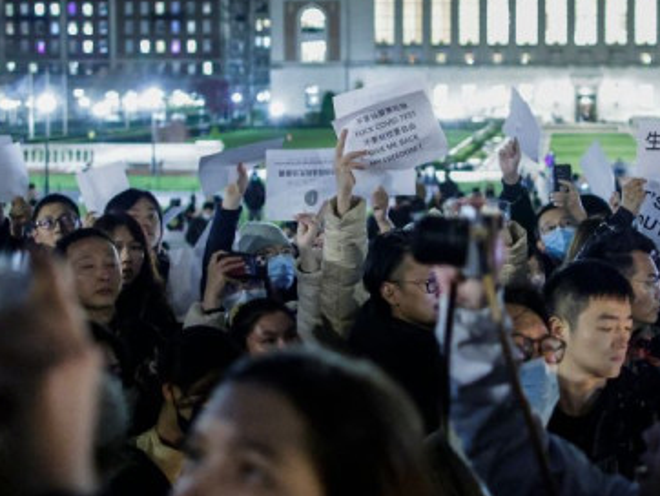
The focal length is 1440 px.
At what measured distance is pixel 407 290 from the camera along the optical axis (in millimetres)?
5013

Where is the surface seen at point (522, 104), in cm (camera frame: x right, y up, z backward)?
(171, 128, -1269)

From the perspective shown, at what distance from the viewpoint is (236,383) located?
1961mm

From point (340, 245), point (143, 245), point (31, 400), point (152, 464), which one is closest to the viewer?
point (31, 400)

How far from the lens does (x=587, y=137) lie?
189 feet

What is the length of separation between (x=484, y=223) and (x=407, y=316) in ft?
9.41

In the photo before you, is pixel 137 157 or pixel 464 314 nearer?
pixel 464 314

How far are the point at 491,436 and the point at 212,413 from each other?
631 millimetres

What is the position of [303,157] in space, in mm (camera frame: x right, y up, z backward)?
(-185, 642, -10272)

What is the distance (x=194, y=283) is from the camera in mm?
8415

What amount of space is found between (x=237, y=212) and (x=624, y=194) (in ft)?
7.44

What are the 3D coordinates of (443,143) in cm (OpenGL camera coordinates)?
(68, 63, -864)

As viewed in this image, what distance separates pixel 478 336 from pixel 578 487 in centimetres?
51

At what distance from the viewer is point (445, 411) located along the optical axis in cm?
286

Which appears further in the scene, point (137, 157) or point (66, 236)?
point (137, 157)

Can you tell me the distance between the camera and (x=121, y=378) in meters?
4.61

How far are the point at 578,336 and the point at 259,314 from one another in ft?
3.73

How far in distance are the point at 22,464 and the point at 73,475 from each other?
0.16ft

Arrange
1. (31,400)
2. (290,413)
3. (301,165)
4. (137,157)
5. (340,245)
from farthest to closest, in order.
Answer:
(137,157), (301,165), (340,245), (290,413), (31,400)

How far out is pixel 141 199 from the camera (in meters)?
8.67

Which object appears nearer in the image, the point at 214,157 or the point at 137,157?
the point at 214,157

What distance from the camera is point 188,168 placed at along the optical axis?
41.5 metres

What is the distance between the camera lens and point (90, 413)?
152 cm
